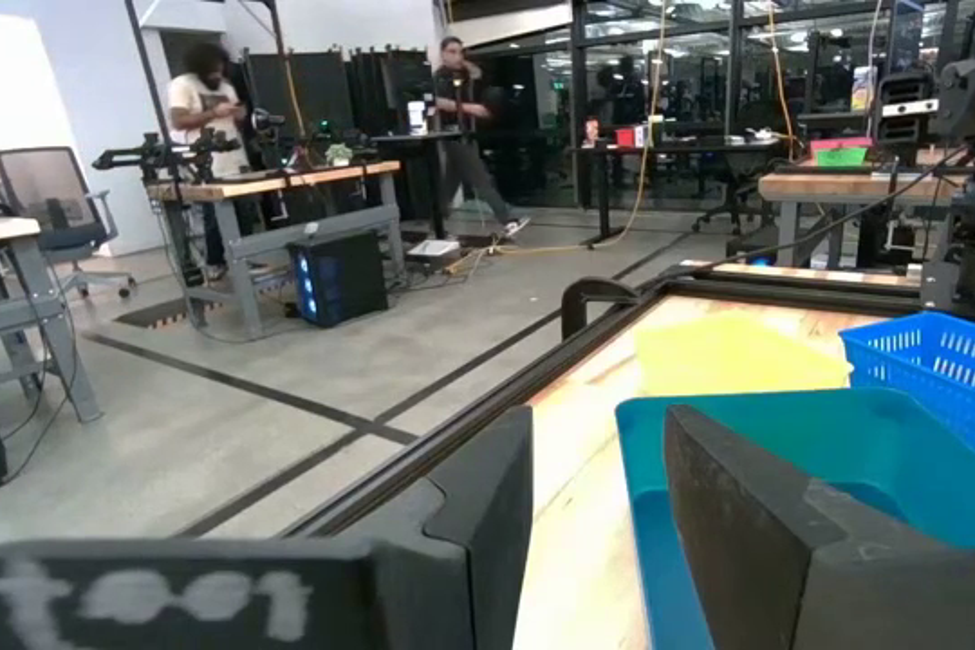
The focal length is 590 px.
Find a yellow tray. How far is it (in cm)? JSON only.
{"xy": [717, 354], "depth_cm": 58.9}
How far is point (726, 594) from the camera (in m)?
0.080
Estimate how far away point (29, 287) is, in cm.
220.9
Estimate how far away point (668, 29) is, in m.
3.933
